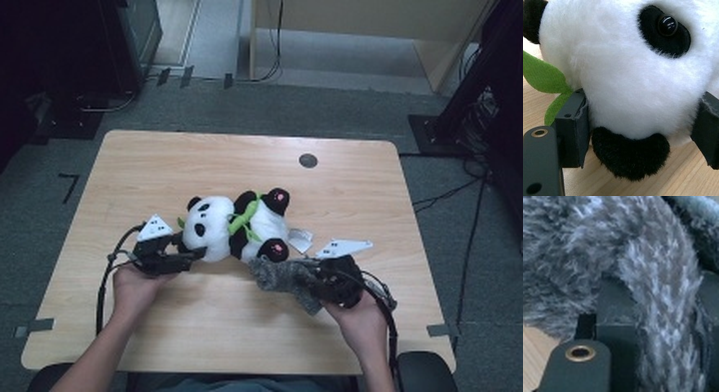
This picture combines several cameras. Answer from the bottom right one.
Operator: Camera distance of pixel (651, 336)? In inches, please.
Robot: 3.1 in
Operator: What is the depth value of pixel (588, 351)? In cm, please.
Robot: 7.3 cm
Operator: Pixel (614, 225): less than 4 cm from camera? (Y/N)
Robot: N
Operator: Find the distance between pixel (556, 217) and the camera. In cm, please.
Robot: 9.3 cm
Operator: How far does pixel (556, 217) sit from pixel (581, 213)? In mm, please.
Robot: 7 mm
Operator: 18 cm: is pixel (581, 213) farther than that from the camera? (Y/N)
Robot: N
